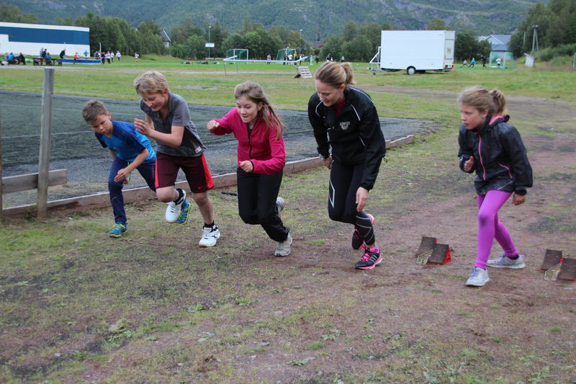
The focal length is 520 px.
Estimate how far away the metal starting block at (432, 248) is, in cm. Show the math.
Endpoints: (417, 251), (450, 251)
Actual span ≈ 31.9 cm
Span in the image = 450 - 417 = 33 px
Distance from the camera = focal length × actual span / span in the image = 520 × 31.9 / 33 = 502.7 cm
